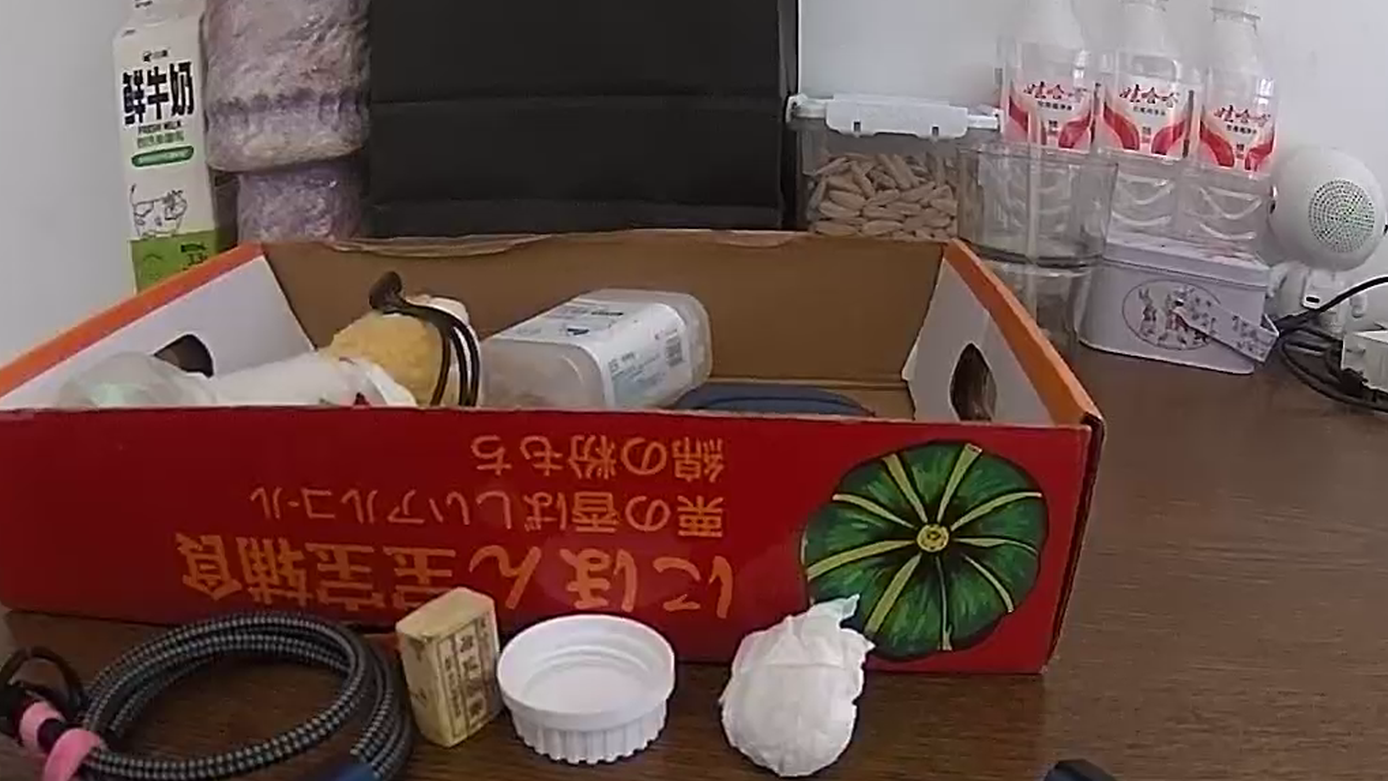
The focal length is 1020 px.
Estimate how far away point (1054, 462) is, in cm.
22.7
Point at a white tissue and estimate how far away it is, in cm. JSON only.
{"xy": [796, 676], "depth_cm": 22.3}
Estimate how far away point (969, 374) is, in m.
0.363
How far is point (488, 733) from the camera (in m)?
0.235
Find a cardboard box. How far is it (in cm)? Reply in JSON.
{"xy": [940, 510], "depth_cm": 23.4}
